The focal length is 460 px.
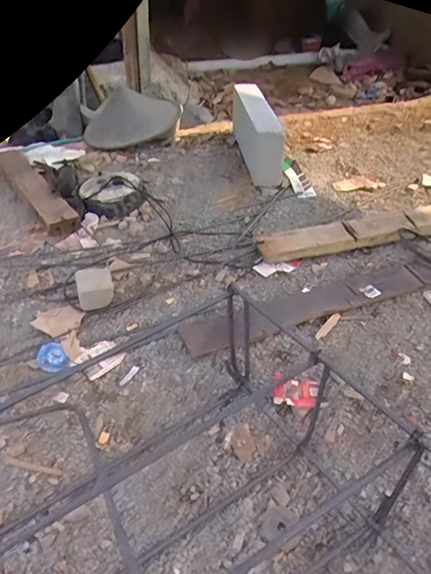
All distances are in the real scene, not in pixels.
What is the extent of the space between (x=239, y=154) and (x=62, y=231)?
764 mm

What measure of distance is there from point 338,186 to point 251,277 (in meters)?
0.568

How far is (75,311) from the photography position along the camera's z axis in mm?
1115

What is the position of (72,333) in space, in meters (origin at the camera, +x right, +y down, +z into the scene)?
(-0.333, 0.108, 1.063)

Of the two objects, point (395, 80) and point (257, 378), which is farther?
point (395, 80)

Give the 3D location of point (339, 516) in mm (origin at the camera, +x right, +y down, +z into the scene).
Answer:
(207, 382, 760)

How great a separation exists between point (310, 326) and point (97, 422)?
543mm

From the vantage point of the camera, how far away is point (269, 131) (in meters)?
1.469

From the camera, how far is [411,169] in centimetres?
164.3

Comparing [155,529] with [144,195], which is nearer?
[155,529]

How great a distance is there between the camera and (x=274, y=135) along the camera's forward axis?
4.820 feet

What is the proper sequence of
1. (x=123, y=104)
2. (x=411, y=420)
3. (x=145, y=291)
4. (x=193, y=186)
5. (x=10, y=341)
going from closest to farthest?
1. (x=411, y=420)
2. (x=10, y=341)
3. (x=145, y=291)
4. (x=193, y=186)
5. (x=123, y=104)

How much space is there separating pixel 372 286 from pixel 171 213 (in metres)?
0.640

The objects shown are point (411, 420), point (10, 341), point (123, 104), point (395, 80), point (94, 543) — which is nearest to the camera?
point (94, 543)

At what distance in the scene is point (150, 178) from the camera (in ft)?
5.445

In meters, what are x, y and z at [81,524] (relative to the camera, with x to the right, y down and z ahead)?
(-0.219, 0.388, 0.748)

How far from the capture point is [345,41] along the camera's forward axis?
8.021 ft

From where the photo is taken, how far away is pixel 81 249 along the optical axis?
4.341 feet

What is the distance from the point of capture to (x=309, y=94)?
7.976 ft

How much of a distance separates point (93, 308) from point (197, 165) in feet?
2.614

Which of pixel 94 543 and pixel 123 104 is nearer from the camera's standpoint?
pixel 94 543

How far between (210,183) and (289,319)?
649 mm

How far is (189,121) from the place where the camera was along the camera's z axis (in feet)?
6.888
